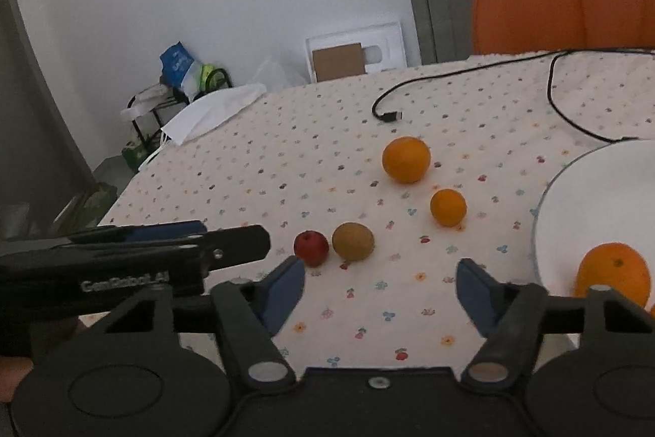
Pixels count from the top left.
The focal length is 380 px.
To shift a zoomed-in viewing window from the yellow-green fruit @ (353, 240) over to the orange @ (616, 265), would the window move right or left?
right
Reading the image from its right edge, does the orange @ (616, 265) come later than the yellow-green fruit @ (353, 240)?
no
When rendering a z-buffer whose values increase with distance from the camera, which has the larger value, the orange @ (616, 265) or the yellow-green fruit @ (353, 240)?
the yellow-green fruit
Towing the orange @ (616, 265) and the yellow-green fruit @ (353, 240) away from the lens together, is the orange @ (616, 265) the trailing one?
yes
